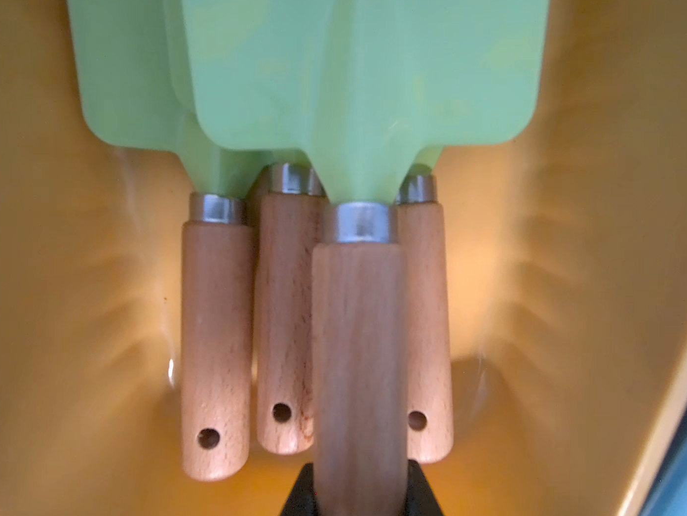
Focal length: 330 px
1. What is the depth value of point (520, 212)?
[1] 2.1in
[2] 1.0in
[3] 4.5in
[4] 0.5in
3
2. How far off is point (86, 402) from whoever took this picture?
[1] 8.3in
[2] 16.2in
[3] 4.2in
3
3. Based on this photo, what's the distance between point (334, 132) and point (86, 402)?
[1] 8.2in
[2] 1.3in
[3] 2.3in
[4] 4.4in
4
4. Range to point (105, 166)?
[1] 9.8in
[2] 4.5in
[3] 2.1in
2
